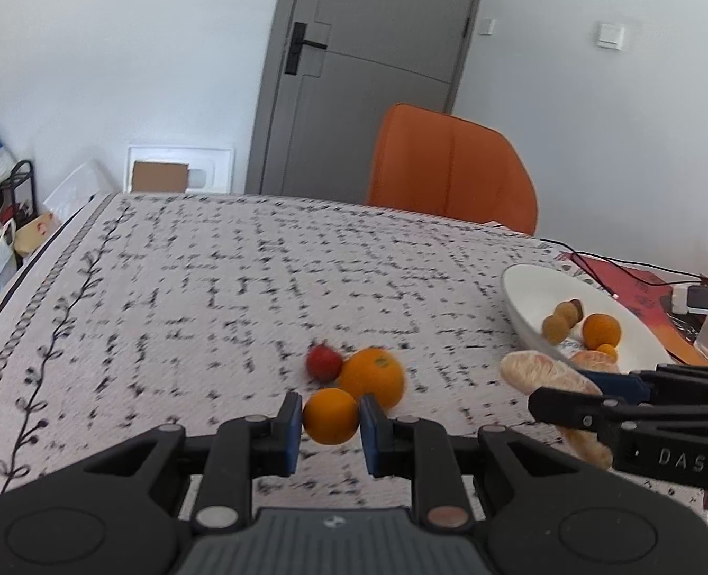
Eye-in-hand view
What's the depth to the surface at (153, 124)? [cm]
137.7 centimetres.
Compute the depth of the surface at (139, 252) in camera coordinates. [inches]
Depth: 12.3 inches.
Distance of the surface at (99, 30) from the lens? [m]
Roughly 1.081 metres from the viewpoint.
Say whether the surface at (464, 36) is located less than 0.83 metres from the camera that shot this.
Nope
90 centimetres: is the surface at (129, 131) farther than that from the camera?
Yep
